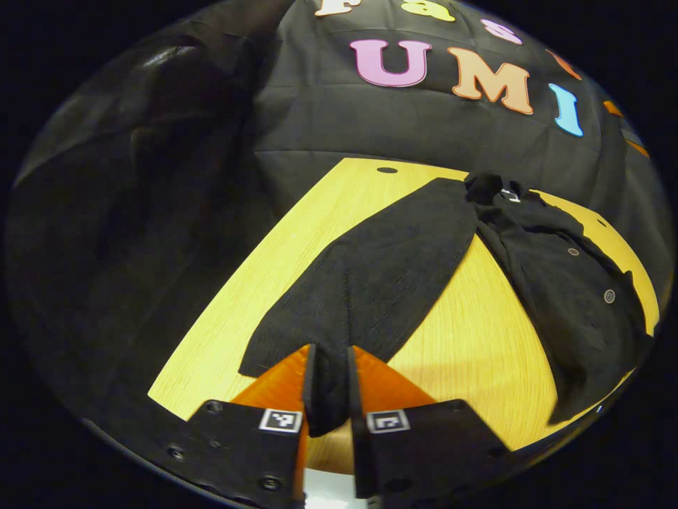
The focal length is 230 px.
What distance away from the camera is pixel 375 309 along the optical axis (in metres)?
0.168

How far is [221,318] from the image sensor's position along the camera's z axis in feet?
0.515

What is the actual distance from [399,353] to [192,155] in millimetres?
600

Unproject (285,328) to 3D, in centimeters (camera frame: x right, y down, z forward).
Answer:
(-3.8, 5.9, 14.7)

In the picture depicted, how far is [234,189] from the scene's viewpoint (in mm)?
639

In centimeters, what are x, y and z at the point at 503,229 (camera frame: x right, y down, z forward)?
(22.7, -4.0, 24.6)

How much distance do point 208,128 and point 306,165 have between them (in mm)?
409

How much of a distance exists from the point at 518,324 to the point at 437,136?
2.396 feet

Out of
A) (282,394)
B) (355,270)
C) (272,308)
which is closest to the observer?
(282,394)

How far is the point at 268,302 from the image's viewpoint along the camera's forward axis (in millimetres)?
173

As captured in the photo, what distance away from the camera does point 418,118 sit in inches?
23.37

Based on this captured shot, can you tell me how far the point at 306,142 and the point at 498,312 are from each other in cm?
81.2

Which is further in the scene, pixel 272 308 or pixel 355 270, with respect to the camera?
pixel 355 270

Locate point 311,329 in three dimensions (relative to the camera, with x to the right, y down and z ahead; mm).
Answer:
(-19, 59, 147)

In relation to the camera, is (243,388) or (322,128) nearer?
(243,388)

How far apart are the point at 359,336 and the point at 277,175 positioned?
81.5cm

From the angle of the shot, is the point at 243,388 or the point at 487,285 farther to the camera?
the point at 487,285

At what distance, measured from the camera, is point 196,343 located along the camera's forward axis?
0.442 feet

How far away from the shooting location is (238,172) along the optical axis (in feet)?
2.114

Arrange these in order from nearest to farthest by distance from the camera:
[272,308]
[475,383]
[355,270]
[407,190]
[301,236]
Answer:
[475,383], [272,308], [355,270], [301,236], [407,190]

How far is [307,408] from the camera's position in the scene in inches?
2.68

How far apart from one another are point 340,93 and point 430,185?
0.556 metres

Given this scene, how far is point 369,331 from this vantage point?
151 millimetres
